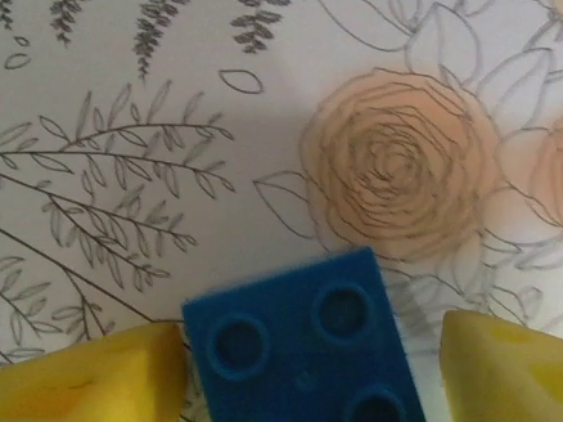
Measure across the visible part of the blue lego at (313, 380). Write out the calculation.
Real size ≈ 3.2 cm
Endpoints: (210, 412), (404, 354)
Size in pixels = sqrt((404 - 210)^2 + (412 - 354)^2) = 202 px
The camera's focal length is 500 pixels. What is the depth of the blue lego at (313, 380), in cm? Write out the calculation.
Distance = focal length * real size / size in pixels = 500 * 3.2 / 202 = 7.9 cm
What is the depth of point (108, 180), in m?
0.099
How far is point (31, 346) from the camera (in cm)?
9.5
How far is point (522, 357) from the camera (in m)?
0.072
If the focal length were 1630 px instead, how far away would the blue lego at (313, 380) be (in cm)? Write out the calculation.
Distance = focal length * real size / size in pixels = 1630 * 3.2 / 202 = 25.8 cm
